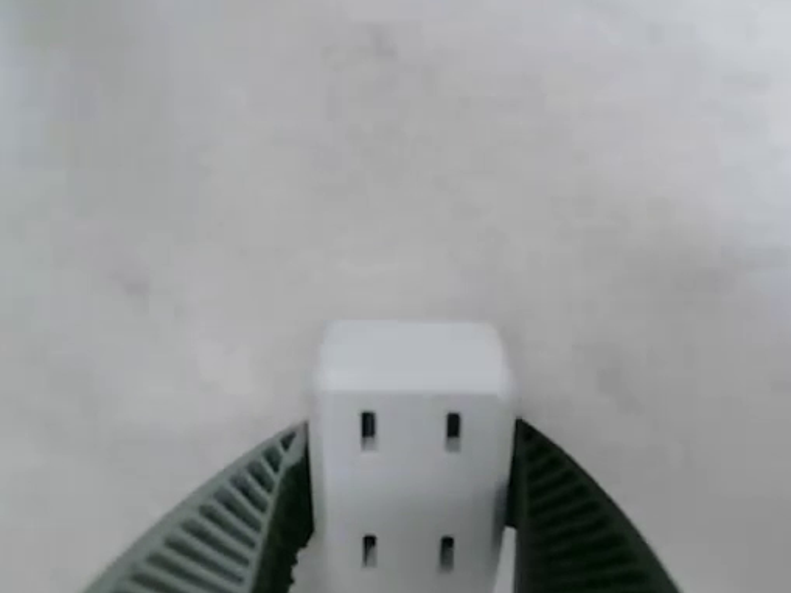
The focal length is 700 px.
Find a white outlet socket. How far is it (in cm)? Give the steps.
Position in the image: (414, 390)
Edge pixels: (312, 473), (509, 477)
Size in pixels = √((509 - 312)² + (477 - 473)²) = 197 px
Physical size ≈ 3.0 cm
Distance = focal length · physical size / size in pixels = 700 · 3.0 / 197 = 10.7 cm
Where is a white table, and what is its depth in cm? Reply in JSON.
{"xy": [109, 180], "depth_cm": 10.1}
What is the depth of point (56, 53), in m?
0.09
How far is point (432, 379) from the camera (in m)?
0.10
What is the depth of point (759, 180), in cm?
10.1
